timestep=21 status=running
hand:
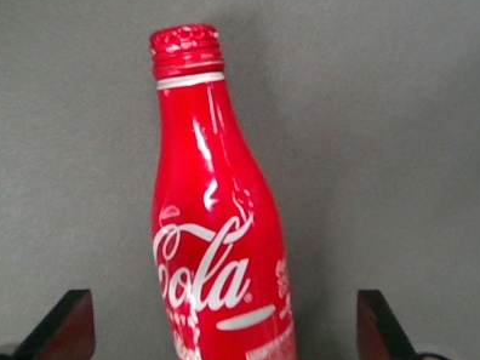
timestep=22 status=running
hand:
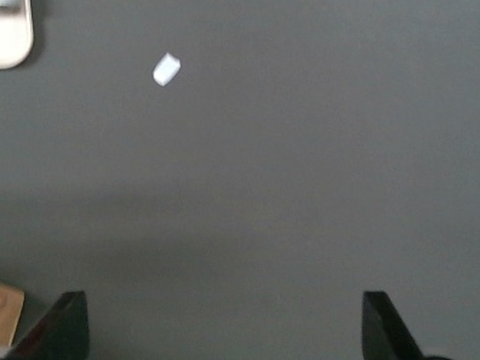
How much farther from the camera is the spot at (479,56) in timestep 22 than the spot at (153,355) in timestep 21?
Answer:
9.9 inches
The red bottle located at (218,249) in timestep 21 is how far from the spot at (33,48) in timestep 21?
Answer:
5.1 inches
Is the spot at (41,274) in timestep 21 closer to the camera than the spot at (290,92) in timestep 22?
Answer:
yes
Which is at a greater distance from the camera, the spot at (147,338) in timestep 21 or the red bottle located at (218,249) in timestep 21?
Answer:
the spot at (147,338) in timestep 21
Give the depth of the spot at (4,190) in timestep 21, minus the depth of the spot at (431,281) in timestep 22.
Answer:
-12.7 inches
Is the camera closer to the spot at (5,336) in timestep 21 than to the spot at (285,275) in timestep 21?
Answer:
no
